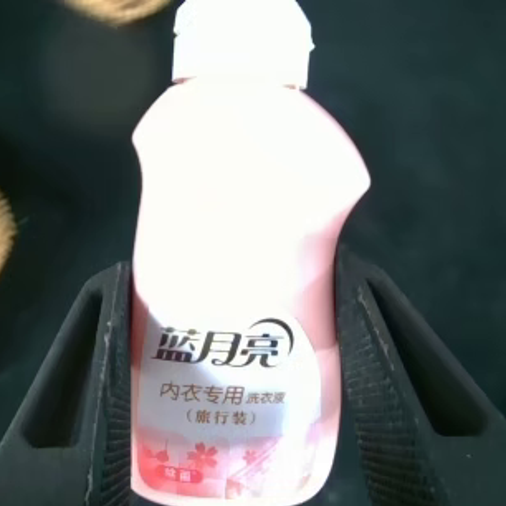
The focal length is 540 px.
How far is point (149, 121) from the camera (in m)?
0.108
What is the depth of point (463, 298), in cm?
26.3
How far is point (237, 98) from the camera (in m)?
0.103
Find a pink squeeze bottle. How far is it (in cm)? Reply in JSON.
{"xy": [253, 167], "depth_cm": 10.2}
